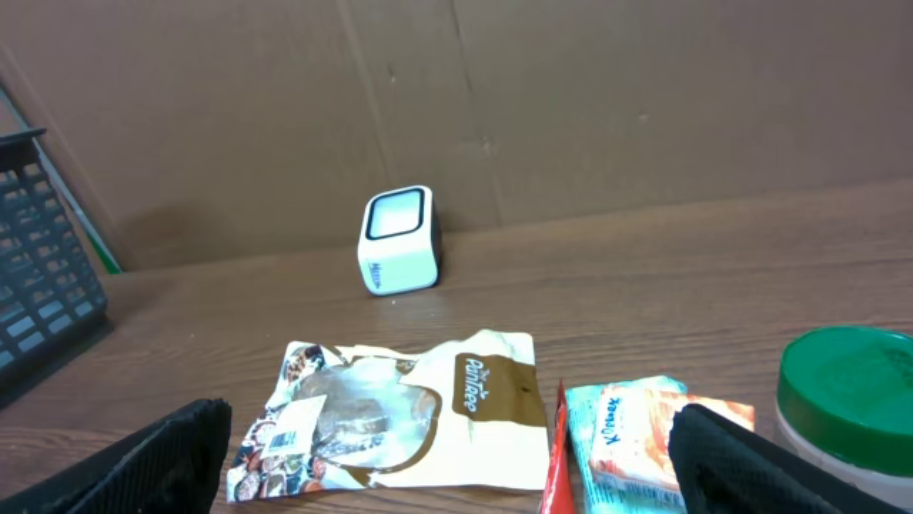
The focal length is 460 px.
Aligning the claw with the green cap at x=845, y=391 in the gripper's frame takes 165mm to the right and 61mm down.
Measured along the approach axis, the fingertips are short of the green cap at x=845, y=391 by 81mm.
